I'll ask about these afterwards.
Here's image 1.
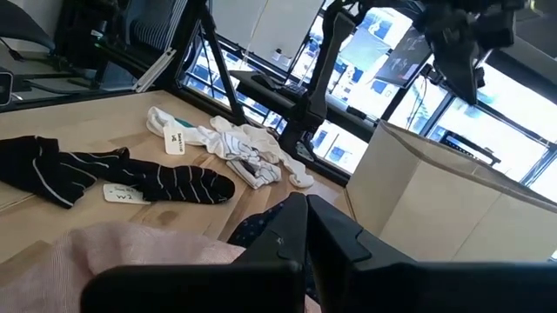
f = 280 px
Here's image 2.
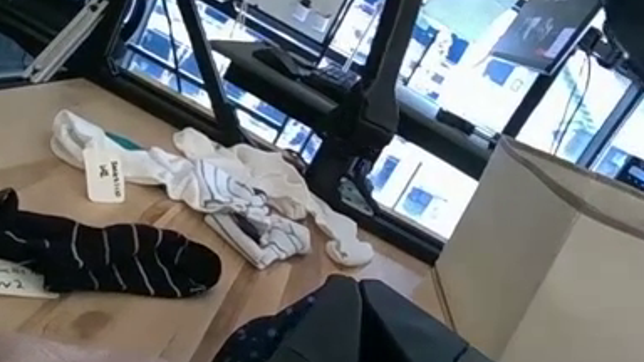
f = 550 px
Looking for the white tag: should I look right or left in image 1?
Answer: left
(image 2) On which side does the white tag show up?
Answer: left
